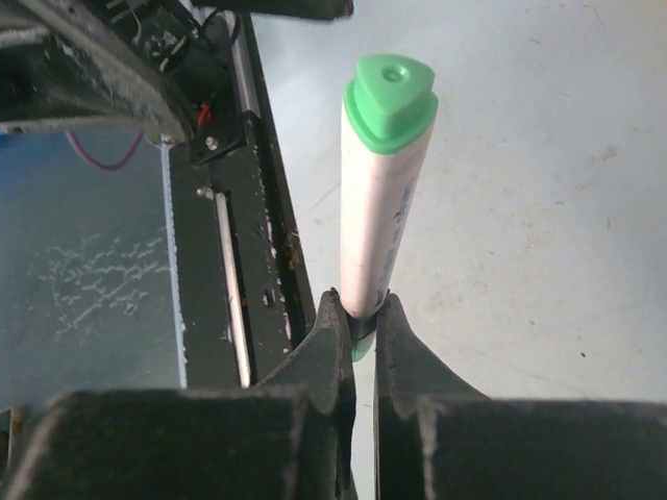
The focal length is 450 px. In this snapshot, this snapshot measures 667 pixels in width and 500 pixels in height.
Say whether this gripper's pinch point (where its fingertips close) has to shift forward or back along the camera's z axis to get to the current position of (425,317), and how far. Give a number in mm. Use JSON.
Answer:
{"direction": "forward", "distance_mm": 202}

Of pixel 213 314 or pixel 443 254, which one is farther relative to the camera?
pixel 213 314

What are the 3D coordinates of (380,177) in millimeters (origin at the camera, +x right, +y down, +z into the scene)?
(7, -11, 65)

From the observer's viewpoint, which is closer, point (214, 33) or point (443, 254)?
point (443, 254)

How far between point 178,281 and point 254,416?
475 millimetres

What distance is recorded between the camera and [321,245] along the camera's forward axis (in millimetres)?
416

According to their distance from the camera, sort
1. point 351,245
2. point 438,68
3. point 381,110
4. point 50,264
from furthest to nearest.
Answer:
point 50,264 > point 438,68 > point 351,245 > point 381,110

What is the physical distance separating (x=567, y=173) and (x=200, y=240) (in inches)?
14.02

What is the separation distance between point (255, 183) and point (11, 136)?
1.667 feet

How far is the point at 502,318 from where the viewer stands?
323mm

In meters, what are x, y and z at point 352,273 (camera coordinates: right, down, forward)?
(0.004, 0.005, 0.098)

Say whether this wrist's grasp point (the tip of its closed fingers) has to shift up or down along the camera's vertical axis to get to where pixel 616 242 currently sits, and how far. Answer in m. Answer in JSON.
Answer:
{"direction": "up", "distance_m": 0.022}

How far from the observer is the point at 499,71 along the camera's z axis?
377 millimetres

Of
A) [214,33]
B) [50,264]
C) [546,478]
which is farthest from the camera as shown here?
[50,264]

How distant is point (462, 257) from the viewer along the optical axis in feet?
1.15

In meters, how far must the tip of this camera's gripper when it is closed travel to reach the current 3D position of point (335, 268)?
0.25

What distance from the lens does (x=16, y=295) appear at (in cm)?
61.4

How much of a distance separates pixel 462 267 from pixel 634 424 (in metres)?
0.33

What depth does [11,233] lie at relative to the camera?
0.66 metres

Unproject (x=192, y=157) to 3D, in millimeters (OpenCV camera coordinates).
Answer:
(-158, -104, 520)

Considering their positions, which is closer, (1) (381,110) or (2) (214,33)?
(1) (381,110)

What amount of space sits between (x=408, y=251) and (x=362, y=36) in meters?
0.24

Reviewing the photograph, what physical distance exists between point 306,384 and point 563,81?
368 millimetres

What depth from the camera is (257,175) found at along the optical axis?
18.66 inches

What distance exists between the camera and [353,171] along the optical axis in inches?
2.63

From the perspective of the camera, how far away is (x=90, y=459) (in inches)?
1.24

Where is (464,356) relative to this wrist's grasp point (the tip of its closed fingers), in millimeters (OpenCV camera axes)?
(87, 63, 180)
